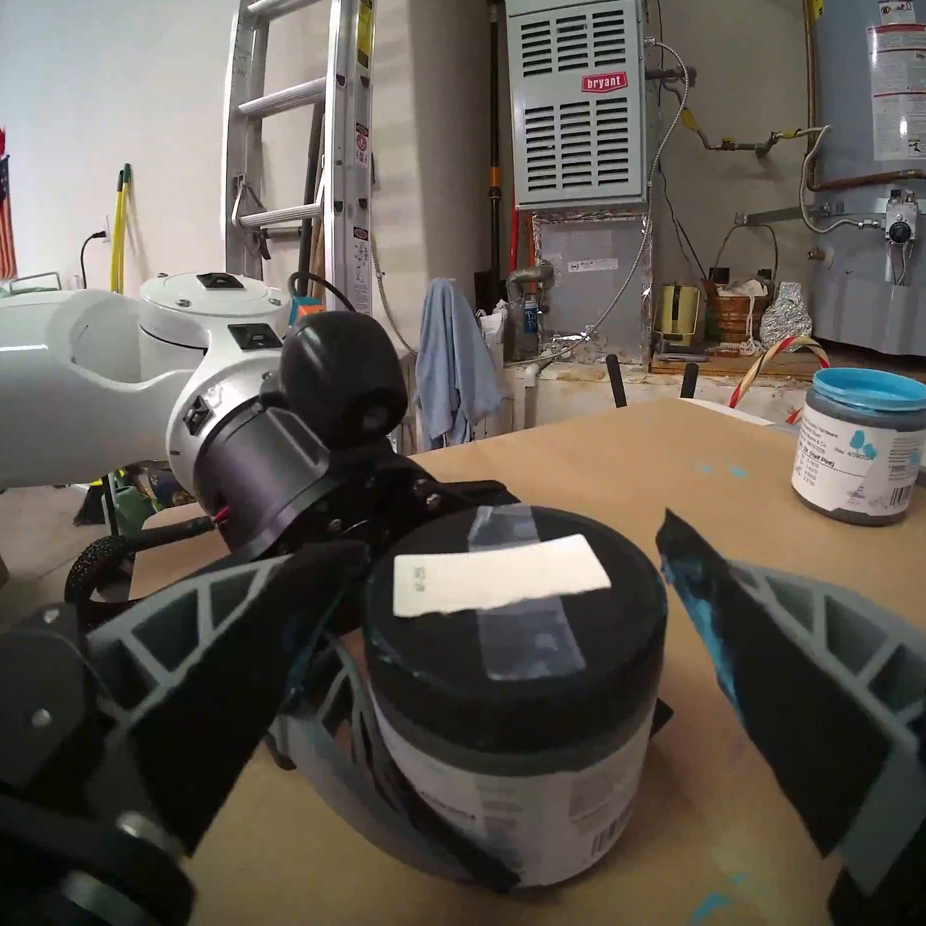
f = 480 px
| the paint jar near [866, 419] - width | 7.0 cm |
